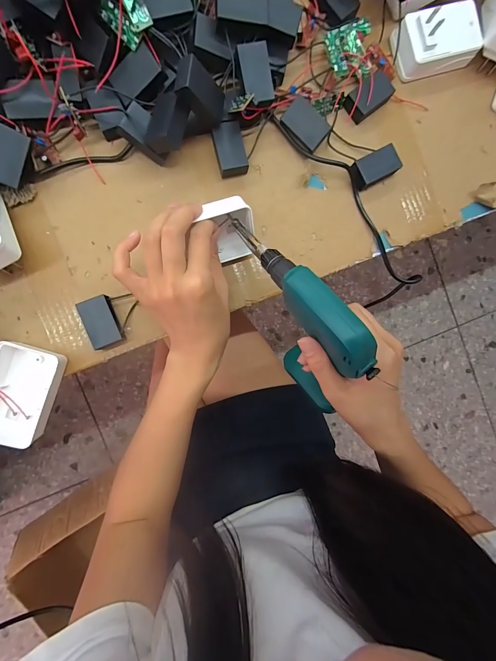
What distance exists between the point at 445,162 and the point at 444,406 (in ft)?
3.52

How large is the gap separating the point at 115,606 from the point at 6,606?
1.23 metres

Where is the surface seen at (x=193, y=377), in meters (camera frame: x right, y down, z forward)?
(-0.053, 0.047, 0.298)

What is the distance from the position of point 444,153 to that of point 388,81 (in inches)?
4.02

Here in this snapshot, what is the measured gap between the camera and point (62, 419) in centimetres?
99.7

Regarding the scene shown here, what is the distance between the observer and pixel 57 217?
30.3 cm

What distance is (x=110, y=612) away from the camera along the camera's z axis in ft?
0.74

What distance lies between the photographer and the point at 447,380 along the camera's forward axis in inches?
45.27

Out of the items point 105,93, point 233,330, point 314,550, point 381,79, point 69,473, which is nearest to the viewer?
point 314,550

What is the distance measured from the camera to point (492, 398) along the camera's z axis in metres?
1.16

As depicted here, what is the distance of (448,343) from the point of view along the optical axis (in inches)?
45.29

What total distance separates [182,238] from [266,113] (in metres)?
0.19

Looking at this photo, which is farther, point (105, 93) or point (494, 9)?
point (494, 9)

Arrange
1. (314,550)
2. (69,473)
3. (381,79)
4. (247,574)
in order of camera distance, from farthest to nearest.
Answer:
(69,473), (381,79), (314,550), (247,574)

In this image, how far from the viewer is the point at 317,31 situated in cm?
32.6

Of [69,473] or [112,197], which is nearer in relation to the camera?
[112,197]

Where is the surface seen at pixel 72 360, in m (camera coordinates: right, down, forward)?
(-0.179, 0.031, 0.307)

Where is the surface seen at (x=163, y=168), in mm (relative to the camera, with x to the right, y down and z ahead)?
(-89, -169, 315)

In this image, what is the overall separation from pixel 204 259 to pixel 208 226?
0.111 feet

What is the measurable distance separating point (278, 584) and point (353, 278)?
1.04 meters

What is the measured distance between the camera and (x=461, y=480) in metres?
1.17

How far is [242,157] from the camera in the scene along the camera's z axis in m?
0.31
